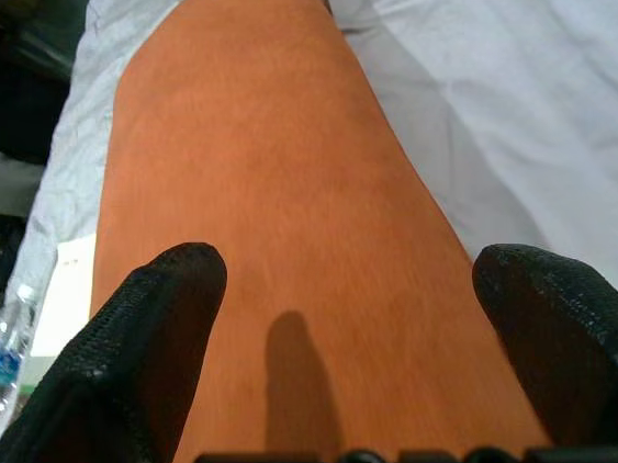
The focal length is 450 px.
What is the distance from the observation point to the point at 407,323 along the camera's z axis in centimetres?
13.6

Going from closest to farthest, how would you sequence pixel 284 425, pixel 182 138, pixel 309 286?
pixel 284 425 < pixel 309 286 < pixel 182 138

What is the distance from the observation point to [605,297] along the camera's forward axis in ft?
0.224

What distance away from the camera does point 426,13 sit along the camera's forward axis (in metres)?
0.301

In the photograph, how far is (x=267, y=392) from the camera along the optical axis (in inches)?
5.13

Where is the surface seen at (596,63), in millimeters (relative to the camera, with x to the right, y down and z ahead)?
(136, -80, 206)

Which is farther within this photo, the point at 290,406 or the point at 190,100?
the point at 190,100

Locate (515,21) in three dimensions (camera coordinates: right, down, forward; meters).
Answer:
(0.117, -0.119, 0.248)

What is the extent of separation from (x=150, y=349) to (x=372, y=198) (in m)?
0.122

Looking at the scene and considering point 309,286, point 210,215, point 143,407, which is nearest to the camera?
point 143,407

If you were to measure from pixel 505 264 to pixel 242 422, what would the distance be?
0.086 m

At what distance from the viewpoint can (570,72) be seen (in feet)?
0.699

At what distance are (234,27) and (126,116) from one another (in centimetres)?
8.9

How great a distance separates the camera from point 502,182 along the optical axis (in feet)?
0.714

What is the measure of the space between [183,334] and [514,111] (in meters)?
0.212

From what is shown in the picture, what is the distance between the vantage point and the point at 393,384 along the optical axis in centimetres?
12.4

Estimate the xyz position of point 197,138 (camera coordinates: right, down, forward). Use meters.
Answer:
(-0.056, -0.046, 0.225)

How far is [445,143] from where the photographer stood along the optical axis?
0.822 feet

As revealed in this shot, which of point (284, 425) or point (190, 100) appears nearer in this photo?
point (284, 425)

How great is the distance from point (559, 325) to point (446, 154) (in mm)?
189

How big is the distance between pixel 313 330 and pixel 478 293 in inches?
2.03

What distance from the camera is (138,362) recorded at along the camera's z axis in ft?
0.208

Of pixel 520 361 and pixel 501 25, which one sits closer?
pixel 520 361
